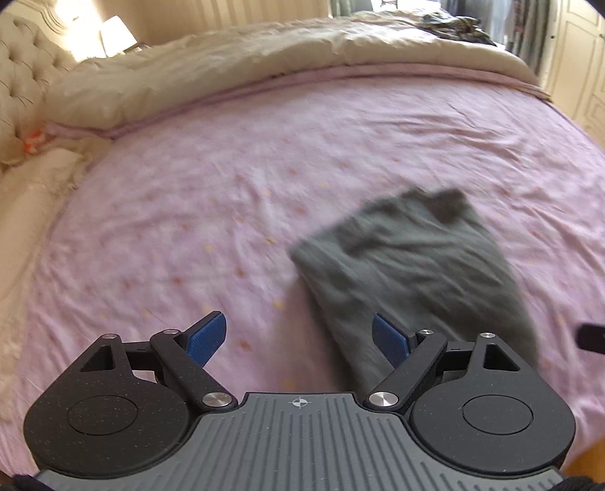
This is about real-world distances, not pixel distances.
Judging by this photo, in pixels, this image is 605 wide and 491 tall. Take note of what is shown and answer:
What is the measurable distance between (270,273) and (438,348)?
0.805 feet

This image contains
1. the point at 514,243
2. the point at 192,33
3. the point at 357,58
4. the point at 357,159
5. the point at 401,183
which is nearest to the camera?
the point at 514,243

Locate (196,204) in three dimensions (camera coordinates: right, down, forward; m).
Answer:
(-0.156, -0.072, 0.400)

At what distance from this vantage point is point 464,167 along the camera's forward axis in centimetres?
38.7

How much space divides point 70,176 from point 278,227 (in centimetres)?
62.1

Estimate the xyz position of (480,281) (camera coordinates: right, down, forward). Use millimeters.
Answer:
(169, 28, 222)

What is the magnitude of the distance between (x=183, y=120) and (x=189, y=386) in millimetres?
698

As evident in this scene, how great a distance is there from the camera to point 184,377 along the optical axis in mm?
69

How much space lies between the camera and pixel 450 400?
55mm

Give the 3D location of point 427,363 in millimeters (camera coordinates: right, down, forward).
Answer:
(39, 34, 75)

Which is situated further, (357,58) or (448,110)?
(357,58)

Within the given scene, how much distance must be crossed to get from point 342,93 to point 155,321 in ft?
1.941

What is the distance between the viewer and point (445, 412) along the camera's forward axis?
52 mm

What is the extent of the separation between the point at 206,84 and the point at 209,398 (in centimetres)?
73.9

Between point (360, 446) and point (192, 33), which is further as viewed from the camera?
point (192, 33)

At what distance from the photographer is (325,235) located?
0.298 metres

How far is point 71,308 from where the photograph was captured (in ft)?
1.043

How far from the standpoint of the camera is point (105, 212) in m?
0.433

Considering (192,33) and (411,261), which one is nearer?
(411,261)

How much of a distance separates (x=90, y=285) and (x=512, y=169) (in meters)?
0.717

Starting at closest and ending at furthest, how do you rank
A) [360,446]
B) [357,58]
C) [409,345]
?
[360,446] < [409,345] < [357,58]

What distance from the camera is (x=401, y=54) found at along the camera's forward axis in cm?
59.8

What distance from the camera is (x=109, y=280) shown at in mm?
338
